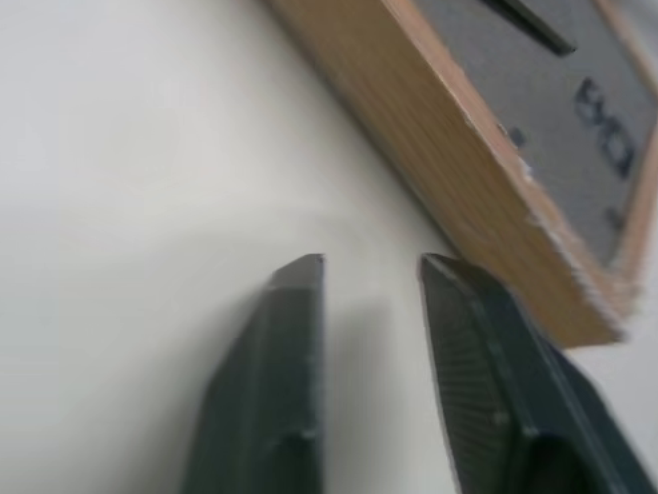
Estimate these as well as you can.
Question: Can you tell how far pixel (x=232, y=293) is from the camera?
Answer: 0.096 m.

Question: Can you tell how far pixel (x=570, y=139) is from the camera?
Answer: 0.143 m.

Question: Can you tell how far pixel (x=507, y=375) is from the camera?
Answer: 0.064 m.

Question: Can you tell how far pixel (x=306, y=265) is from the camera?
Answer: 0.091 m.

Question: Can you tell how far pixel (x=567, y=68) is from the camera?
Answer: 0.163 m.

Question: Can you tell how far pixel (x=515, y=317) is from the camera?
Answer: 0.073 m.

